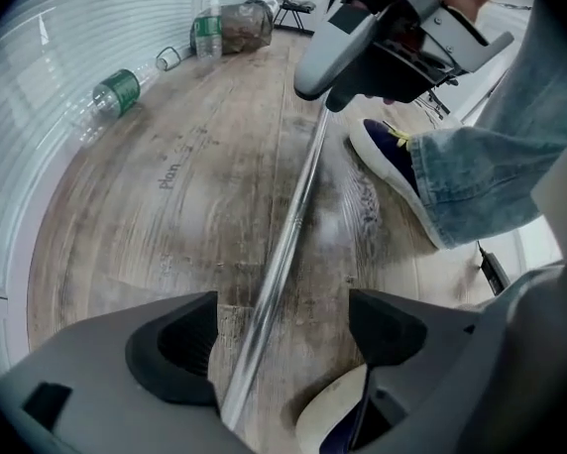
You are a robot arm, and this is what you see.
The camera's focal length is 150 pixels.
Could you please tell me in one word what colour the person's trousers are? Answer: Blue
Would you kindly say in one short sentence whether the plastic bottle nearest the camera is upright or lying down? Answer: The bottle is lying on its side.
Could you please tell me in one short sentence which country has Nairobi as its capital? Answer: Nairobi is the capital of Kenya.
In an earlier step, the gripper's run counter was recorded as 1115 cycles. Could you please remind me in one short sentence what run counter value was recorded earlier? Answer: The recorded run counter value was 1115 cycles.
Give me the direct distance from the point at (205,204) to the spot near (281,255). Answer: 3.6 in.
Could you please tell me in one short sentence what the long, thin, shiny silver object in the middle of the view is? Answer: It is a metal pole.
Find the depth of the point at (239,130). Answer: 7.4 in.
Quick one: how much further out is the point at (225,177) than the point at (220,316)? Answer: 1.8 in.
